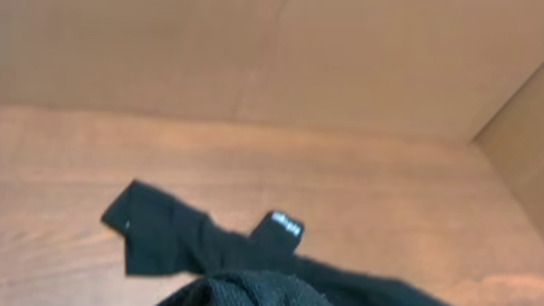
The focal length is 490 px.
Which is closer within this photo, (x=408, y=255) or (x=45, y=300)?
(x=45, y=300)

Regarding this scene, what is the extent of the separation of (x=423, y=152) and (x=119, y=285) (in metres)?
0.78

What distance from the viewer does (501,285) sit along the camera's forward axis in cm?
94.5

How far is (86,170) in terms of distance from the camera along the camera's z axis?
76.9 cm

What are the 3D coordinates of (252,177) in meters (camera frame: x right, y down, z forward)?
(-0.035, 0.045, 0.894)

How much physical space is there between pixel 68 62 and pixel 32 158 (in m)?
0.16

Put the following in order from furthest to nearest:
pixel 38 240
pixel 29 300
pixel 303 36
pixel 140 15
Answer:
pixel 303 36 > pixel 140 15 > pixel 38 240 > pixel 29 300

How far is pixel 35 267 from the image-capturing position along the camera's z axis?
638 millimetres

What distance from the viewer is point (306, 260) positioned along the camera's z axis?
2.639 ft

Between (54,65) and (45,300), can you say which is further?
(54,65)

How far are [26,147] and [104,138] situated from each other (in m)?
0.12

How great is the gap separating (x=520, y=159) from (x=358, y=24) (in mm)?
591

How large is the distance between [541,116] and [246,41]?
0.73 m

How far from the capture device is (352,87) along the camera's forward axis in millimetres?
984

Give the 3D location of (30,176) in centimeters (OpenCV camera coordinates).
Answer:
(-36.0, 3.5, 72.6)

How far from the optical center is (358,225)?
35.85 inches

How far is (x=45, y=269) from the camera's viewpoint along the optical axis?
641mm

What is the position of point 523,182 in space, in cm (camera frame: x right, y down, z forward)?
(60.1, 7.0, 115.5)

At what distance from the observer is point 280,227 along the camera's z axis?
2.691 ft

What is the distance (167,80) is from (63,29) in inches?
7.48

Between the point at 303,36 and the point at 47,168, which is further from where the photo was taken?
the point at 303,36

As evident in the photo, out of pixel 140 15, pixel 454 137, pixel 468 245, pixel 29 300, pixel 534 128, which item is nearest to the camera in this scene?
pixel 29 300

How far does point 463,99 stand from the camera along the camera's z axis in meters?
1.11
